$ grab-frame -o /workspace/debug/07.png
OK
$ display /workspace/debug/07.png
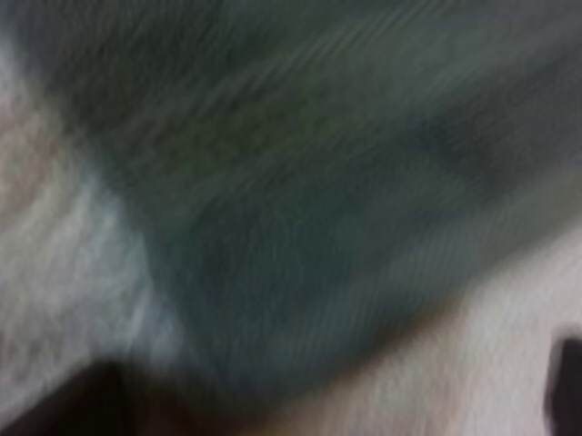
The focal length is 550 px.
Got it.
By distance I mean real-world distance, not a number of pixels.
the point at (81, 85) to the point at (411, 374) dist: 0.123 m
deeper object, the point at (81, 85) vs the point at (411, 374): The point at (411, 374)
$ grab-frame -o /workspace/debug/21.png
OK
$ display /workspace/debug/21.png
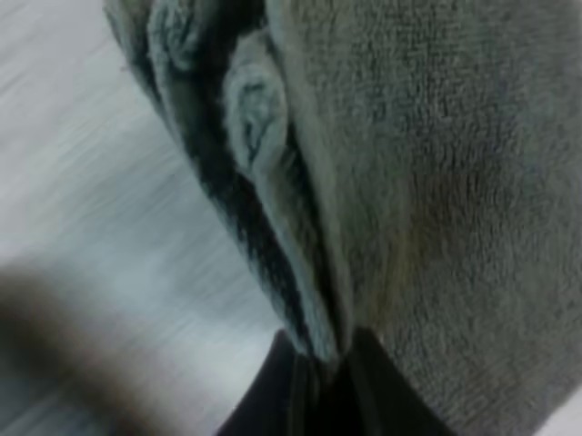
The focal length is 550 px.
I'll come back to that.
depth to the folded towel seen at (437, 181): 0.139 m
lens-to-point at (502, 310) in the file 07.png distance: 0.168 m
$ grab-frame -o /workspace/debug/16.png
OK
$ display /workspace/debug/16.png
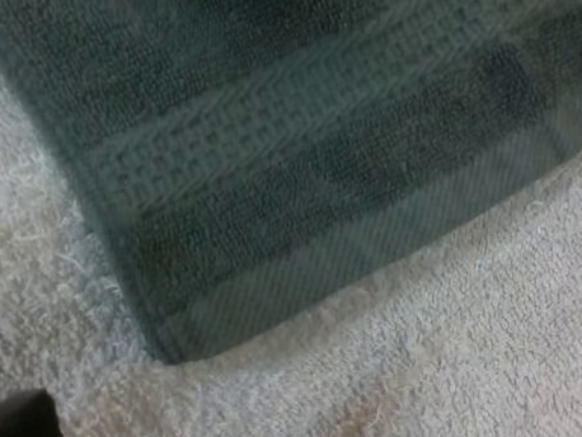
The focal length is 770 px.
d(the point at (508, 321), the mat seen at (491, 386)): 0.022 m
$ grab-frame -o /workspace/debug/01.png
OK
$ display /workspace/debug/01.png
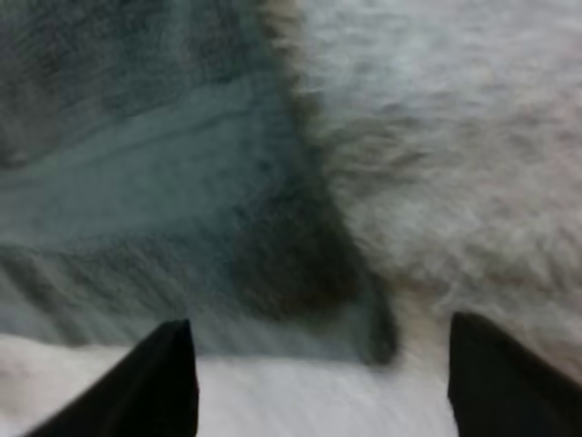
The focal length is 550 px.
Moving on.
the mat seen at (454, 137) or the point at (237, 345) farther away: The point at (237, 345)
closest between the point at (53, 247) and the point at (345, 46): The point at (345, 46)
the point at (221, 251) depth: 0.132 m
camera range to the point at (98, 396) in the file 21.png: 0.202 m
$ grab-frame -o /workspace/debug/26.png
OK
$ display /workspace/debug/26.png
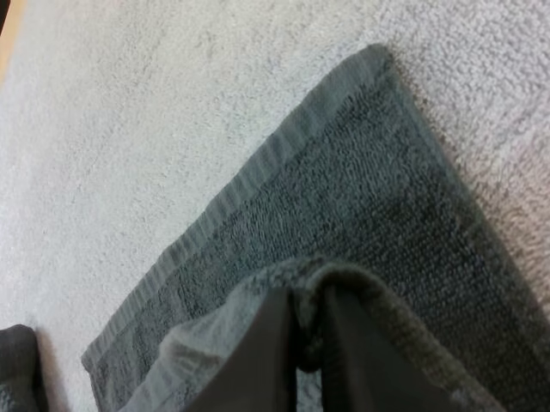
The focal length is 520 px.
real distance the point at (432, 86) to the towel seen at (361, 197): 0.041 m
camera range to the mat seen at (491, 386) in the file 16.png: 0.247 m
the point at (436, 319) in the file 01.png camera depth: 0.112 m
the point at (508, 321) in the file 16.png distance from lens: 0.251 m
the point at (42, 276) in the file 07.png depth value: 0.135 m
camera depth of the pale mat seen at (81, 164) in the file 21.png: 0.177 m
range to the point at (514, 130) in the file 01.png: 0.087 m
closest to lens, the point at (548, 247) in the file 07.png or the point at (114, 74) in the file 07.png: The point at (114, 74) in the file 07.png
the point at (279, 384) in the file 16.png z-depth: 0.235 m
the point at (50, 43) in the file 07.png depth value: 0.116 m
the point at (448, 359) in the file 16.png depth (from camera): 0.246 m
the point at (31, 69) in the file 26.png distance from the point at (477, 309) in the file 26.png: 0.411 m
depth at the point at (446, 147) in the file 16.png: 0.256 m
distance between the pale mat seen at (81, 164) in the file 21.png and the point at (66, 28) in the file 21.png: 0.041 m
